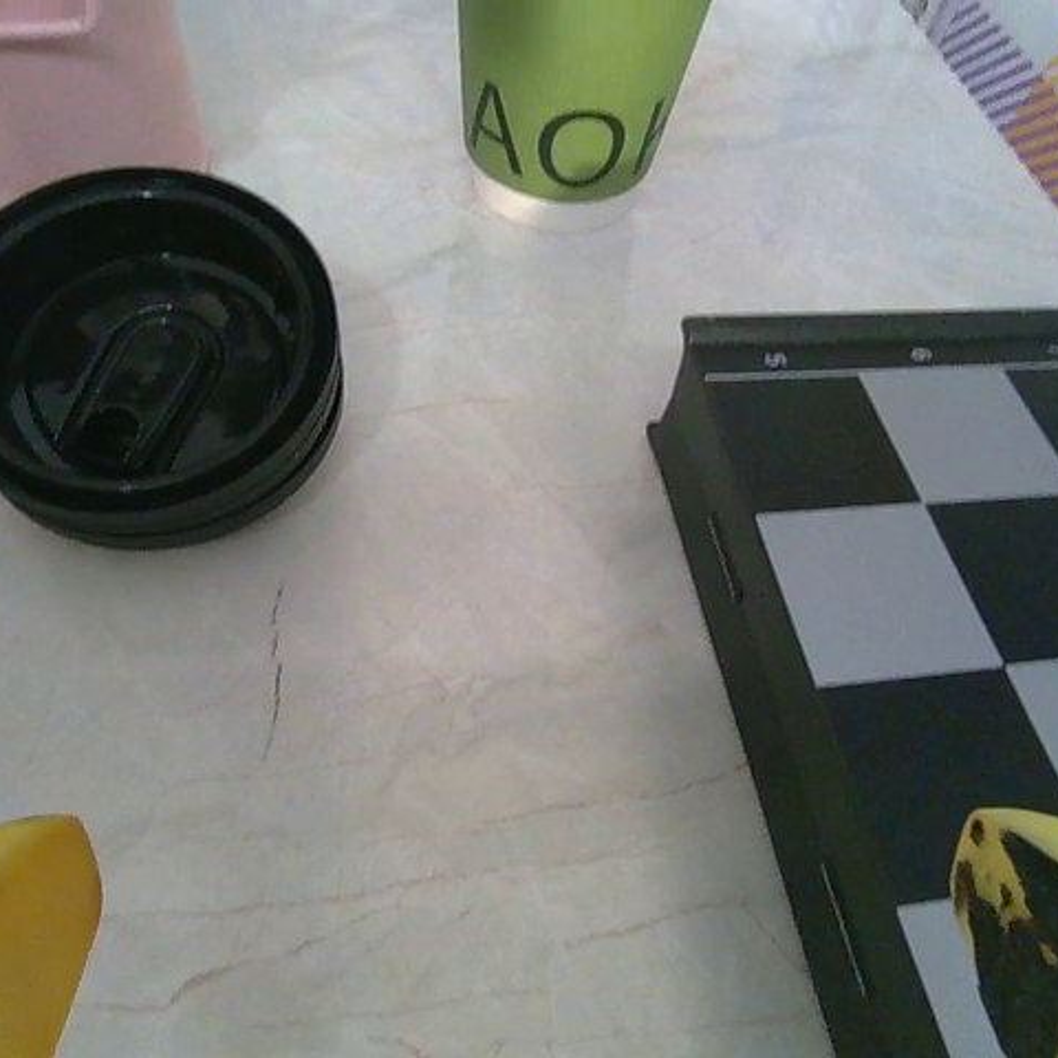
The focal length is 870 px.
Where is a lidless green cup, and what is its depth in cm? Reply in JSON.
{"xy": [574, 82], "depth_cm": 24.9}
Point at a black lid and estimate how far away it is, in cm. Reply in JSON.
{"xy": [128, 342], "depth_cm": 21.1}
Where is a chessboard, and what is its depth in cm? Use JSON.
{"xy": [951, 519], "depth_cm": 19.0}
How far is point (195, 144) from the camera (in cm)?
28.4
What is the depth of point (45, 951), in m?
0.084
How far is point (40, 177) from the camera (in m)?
0.249
